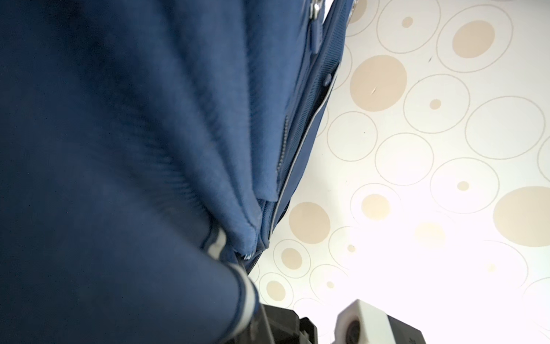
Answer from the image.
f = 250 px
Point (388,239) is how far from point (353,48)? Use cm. roughly 40.4 centimeters
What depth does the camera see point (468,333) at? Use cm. roughly 57.5 centimeters
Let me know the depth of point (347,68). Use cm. roughly 57.0 centimeters
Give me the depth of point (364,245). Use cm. roughly 61.6 centimeters
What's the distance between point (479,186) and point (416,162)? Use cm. roughly 11.1 centimeters
